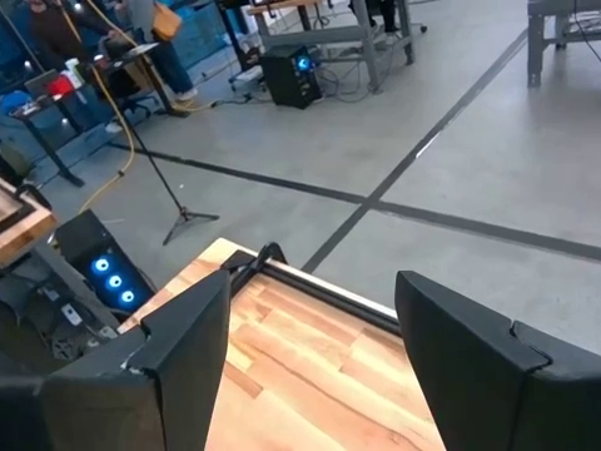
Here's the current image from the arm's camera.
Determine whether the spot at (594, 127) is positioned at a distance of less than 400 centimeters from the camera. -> yes
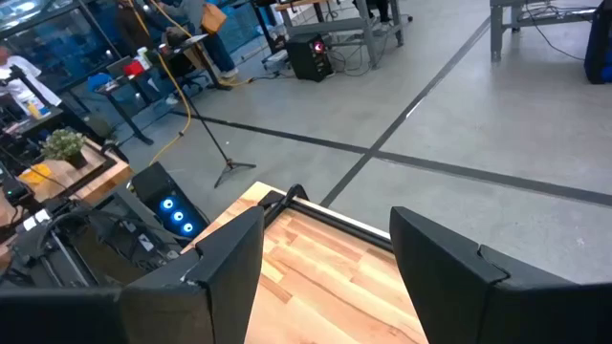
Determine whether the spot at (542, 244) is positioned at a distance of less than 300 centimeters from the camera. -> yes
